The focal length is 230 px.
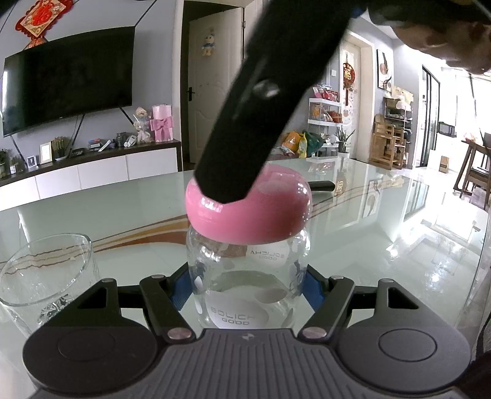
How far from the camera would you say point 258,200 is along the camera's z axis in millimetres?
84
